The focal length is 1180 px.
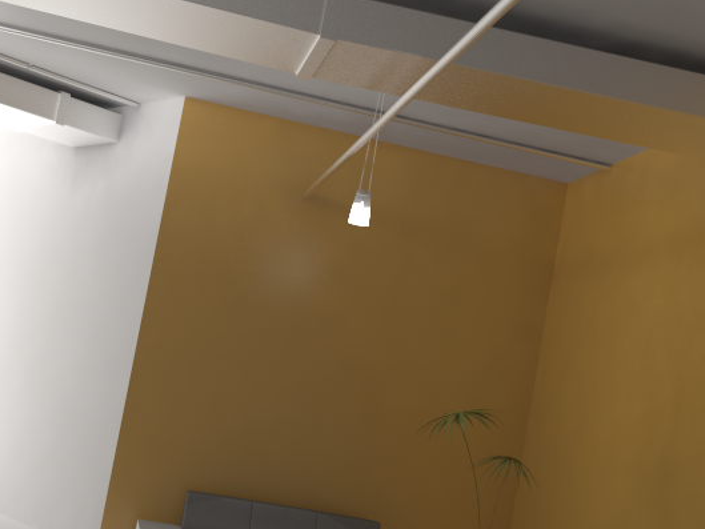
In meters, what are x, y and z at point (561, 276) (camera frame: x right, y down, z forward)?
(2.12, 0.12, 12.00)

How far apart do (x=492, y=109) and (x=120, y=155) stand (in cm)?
516

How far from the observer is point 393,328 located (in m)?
11.9

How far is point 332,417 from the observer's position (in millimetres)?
11673

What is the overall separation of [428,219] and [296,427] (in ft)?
8.19

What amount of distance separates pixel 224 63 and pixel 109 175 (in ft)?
9.05

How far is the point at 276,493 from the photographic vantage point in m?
11.5

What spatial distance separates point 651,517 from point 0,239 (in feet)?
28.3

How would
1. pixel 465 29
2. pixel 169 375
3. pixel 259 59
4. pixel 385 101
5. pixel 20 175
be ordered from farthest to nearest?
pixel 20 175
pixel 169 375
pixel 385 101
pixel 259 59
pixel 465 29

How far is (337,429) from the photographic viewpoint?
11673 mm

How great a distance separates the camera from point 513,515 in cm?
1192

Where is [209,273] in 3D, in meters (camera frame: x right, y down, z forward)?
(-1.39, 0.09, 11.57)

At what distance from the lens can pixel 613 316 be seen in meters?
10.5

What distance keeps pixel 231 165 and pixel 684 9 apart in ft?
18.0

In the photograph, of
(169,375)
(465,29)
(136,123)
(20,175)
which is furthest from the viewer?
(20,175)

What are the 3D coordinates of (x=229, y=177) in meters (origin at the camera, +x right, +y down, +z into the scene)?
(-1.21, -0.85, 11.70)

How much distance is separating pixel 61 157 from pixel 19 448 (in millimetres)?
3284

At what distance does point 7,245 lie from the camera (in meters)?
14.0

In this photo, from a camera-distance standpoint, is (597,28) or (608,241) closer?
(597,28)

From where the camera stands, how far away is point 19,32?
10.3m

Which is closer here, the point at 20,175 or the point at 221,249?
the point at 221,249

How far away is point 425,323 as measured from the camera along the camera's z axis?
1195 centimetres

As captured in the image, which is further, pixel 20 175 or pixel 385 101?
pixel 20 175
